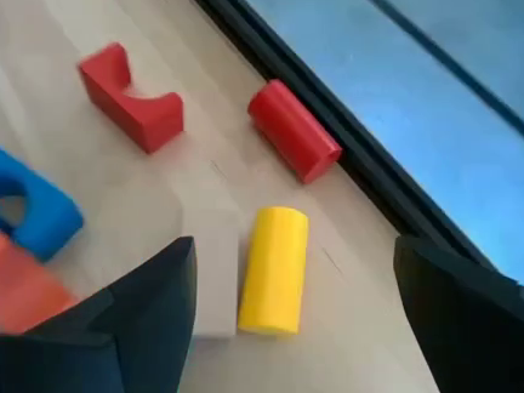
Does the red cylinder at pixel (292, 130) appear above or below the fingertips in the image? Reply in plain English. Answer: In the image, the red cylinder at pixel (292, 130) is above the fingertips.
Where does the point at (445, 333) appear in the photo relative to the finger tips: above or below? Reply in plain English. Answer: In the photo, the point at (445, 333) is below the finger tips.
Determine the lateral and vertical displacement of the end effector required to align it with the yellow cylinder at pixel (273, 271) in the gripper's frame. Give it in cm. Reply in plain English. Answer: You point straight at the yellow cylinder at pixel (273, 271) after moving 0.4cm to the left and 4.6cm down.
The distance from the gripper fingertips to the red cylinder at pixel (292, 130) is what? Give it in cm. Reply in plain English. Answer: The red cylinder at pixel (292, 130) lies roughly 13.8cm from the fingertips.
